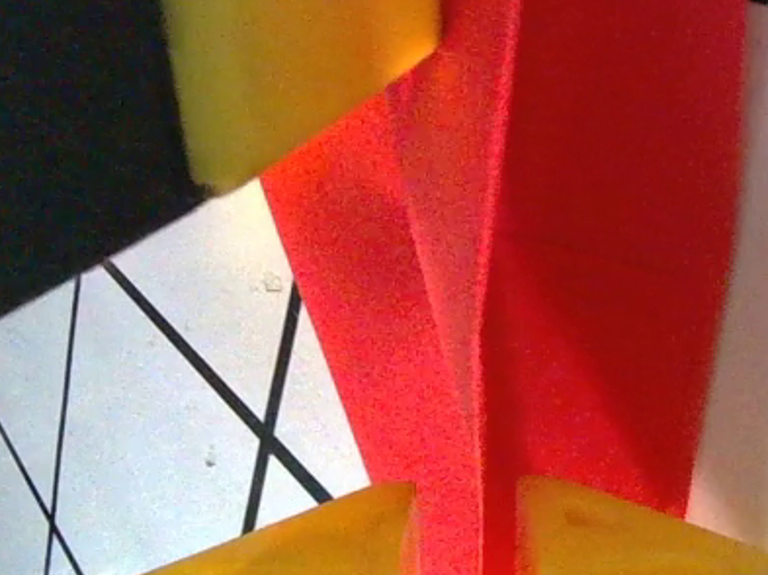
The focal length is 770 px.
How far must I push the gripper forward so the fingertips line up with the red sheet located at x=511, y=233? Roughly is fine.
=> Approximately 0.02 meters.
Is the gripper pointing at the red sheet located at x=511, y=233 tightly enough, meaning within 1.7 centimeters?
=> No
